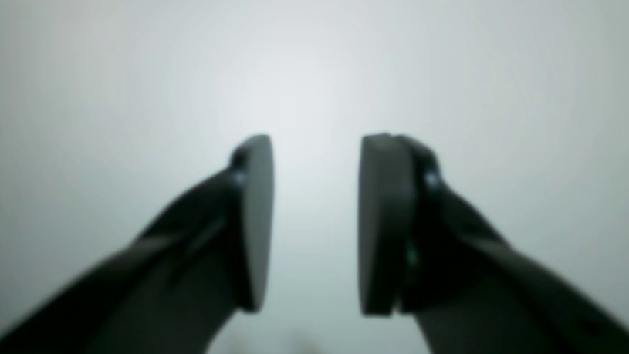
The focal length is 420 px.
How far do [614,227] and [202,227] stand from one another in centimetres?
23.4

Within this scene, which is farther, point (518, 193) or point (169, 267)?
point (518, 193)

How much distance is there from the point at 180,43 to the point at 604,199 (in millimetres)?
256

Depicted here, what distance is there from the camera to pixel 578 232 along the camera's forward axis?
222mm

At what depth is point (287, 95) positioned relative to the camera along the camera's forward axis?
240mm

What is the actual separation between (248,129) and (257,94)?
0.022 meters

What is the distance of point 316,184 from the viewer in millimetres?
224

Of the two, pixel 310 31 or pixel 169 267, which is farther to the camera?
pixel 310 31

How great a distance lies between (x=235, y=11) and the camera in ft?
0.841

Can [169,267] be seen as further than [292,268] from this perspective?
No

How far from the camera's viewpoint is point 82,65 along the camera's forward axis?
242 mm

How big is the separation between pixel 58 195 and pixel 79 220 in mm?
19

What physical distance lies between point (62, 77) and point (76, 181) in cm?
6.4

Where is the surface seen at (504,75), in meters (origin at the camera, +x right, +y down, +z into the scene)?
(0.113, -0.060, 0.249)

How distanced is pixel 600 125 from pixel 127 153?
10.55 inches

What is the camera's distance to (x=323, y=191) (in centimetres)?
22.3

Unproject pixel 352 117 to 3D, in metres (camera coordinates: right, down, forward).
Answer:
(0.021, -0.033, 0.237)

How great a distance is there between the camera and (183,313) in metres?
0.074

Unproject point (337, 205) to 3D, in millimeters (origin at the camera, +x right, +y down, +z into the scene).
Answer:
(12, 15, 221)

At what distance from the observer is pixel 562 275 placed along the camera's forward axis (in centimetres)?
21.4

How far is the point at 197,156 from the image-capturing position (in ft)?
0.745
